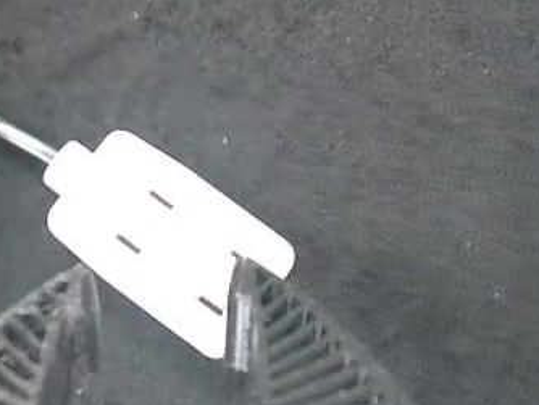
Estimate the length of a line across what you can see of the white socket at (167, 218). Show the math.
True size ≈ 3.2 cm
Endpoints: (116, 289), (199, 176)
Apparent size = √((199 − 116)² + (289 − 176)²) = 140 px
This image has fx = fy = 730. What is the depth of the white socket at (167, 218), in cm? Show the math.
Depth = focal length × true size ÷ apparent size = 730 × 3.2 ÷ 140 = 16.7 cm
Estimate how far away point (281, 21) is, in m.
0.18
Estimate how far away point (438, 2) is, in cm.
18.6
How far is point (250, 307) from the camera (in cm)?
12.0
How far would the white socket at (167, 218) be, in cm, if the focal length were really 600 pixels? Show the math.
Depth = focal length × true size ÷ apparent size = 600 × 3.2 ÷ 140 = 13.7 cm
